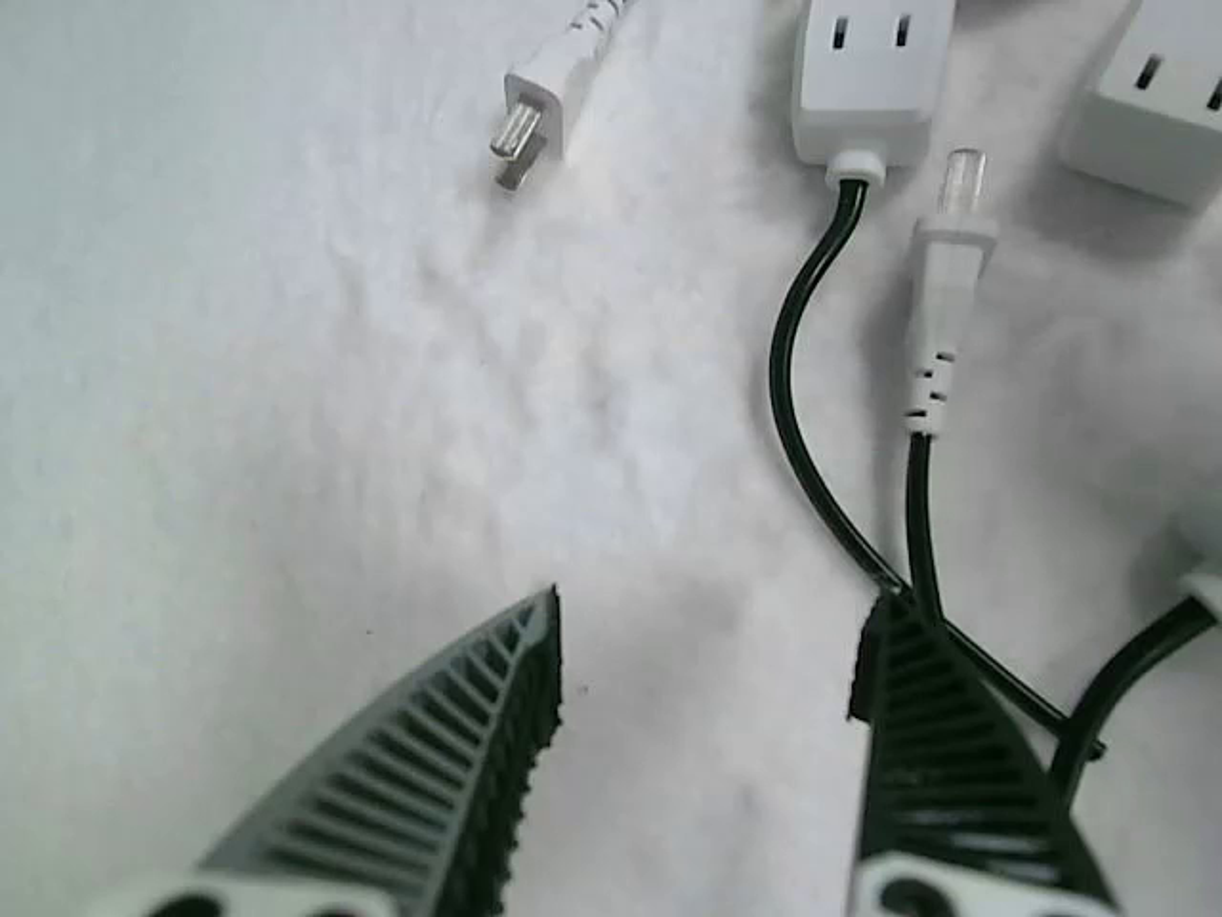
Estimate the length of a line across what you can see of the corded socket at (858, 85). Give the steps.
Physical size ≈ 2.4 cm
Edges: (793, 85), (942, 85)
Apparent size = 942 - 793 = 149 px
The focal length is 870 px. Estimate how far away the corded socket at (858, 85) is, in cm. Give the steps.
Distance = focal length × physical size / apparent size = 870 × 2.4 / 149 = 14.0 cm
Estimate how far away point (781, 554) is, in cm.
14.8
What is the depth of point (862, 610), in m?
0.143
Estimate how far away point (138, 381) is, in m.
0.192
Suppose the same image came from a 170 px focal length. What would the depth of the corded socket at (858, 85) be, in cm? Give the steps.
Distance = focal length × physical size / apparent size = 170 × 2.4 / 149 = 2.7 cm
